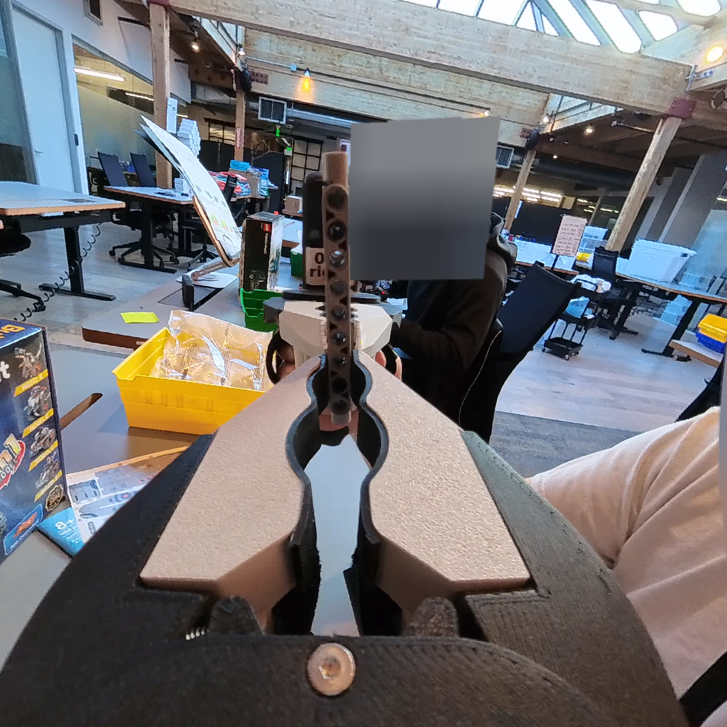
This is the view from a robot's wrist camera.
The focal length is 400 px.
how far away is the spot at pixel (x=2, y=59) from the camera in this shot
(Unit: cm)
Answer:
457.0 centimeters
From the viewpoint of this shot, is the spot at pixel (x=95, y=276) under 230 centimeters away? Answer yes or no.
Answer:
no
From the camera, how far is the spot at pixel (x=443, y=525), in cm?
Answer:
7.2 centimeters
Say how far the spot at pixel (x=397, y=363) is from the spot at pixel (x=524, y=419). (Unit: cm)
Answer:
253.9 centimeters
What's the depth of the spot at pixel (x=214, y=401) in this frame, in cm?
Answer:
60.0 centimeters
The spot at pixel (x=214, y=401) and the spot at pixel (x=192, y=489): distance, in cm?
Answer:
55.9 centimeters
Does the spot at pixel (x=192, y=489) lie farther from the camera than the spot at pixel (x=397, y=363)? Answer yes or no.
Answer:
no
Measure the straight-line distance from the spot at pixel (x=443, y=525) to the spot at pixel (x=2, y=59). (Unit: cm)
Answer:
703.5 centimeters
